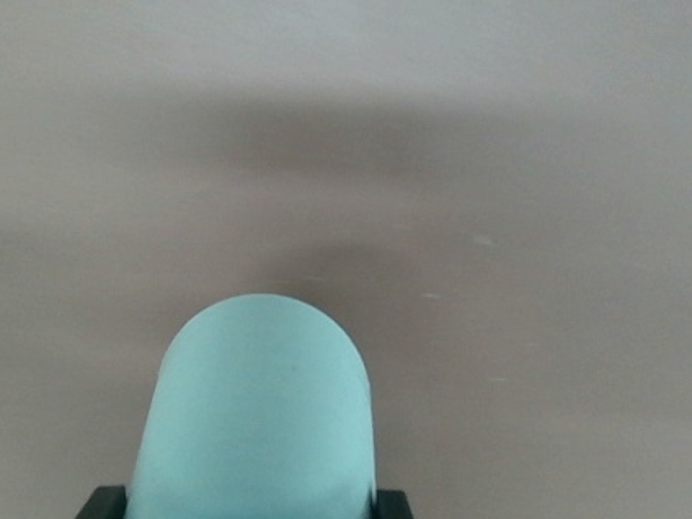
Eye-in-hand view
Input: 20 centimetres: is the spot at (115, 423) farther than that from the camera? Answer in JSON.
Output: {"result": true}
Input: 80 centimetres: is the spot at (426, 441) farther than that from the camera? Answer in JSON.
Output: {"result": false}
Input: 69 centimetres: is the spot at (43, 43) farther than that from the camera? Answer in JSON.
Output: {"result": false}
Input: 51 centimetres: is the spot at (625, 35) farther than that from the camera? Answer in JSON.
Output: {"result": false}
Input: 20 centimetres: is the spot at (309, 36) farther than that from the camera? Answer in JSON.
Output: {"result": true}
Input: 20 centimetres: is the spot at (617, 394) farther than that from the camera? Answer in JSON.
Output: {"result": true}
